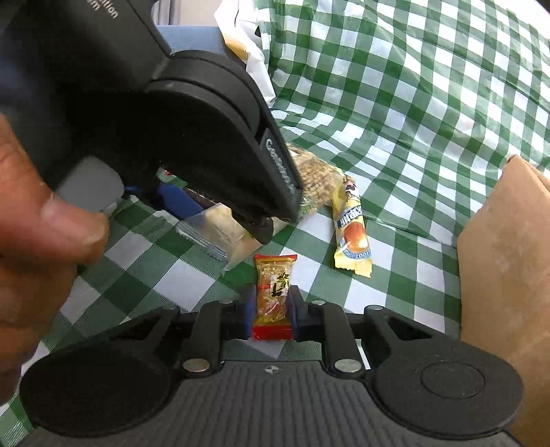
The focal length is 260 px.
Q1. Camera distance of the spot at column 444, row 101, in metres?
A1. ~0.325 m.

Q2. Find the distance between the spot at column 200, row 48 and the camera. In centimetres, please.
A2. ~28.3 cm.

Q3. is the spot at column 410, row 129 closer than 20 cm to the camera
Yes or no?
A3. No.

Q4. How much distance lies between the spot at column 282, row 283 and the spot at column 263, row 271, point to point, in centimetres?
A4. ~1.3 cm.

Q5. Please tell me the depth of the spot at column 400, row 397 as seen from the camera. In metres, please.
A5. ~0.041 m.

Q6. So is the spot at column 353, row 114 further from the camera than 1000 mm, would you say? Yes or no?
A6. No.

